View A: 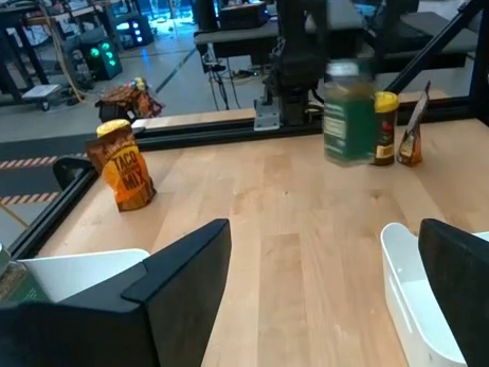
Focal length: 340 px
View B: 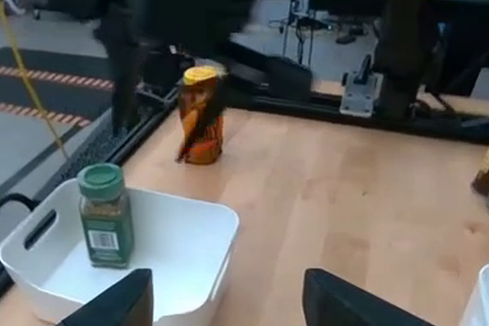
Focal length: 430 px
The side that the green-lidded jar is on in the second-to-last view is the right.
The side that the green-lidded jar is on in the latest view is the left.
